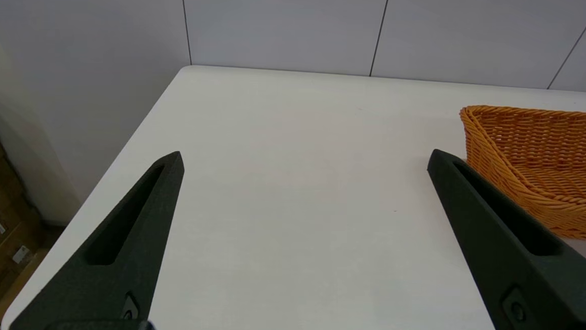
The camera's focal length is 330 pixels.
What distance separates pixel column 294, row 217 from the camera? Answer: roughly 13.1 in
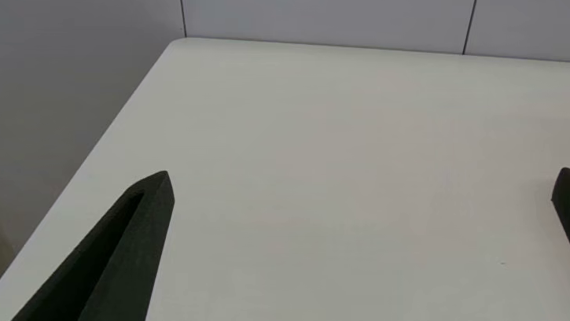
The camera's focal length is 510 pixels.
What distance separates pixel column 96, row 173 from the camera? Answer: roughly 16.4 in
